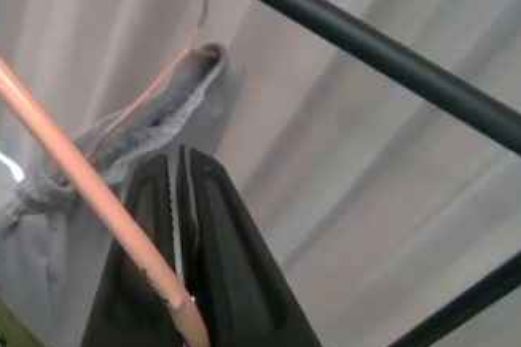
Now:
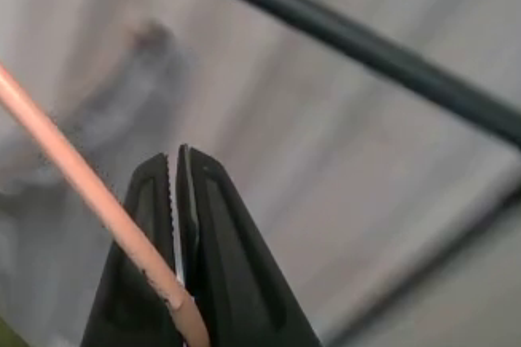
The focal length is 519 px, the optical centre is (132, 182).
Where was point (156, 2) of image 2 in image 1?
[207, 21]
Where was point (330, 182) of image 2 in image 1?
[373, 207]
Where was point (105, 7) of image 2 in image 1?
[157, 24]
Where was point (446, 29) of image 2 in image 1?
[502, 58]
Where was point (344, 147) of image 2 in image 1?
[390, 172]
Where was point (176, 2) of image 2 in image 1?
[226, 21]
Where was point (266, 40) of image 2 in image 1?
[316, 62]
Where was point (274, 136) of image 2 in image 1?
[318, 158]
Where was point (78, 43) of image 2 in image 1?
[128, 58]
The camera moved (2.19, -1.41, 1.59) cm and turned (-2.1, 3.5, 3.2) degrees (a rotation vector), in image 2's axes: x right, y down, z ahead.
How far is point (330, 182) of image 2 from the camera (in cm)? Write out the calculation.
Same point in image 1: (373, 207)
Lens distortion: small
Corrected for the turn = (373, 207) rotated by (2.1, -3.5, -3.2) degrees = (336, 175)
Shift in y = 175 - 182 = -7 px, too small to triangulate
Depth by eye ≈ 117.8 cm
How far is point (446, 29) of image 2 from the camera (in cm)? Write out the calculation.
Same point in image 1: (502, 58)
Lens distortion: too large to triangulate
Depth by eye ≈ 89.1 cm
